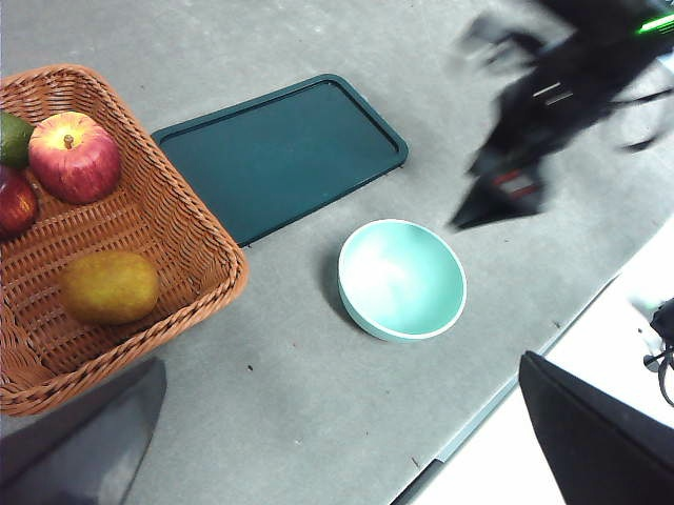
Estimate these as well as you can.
Q1. In metres, what are the coordinates of the apple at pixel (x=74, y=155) in a camera-aligned frame (x right, y down, z forward) whose origin is the gripper's fingertip point?
A1. -0.222, -0.110, 0.270

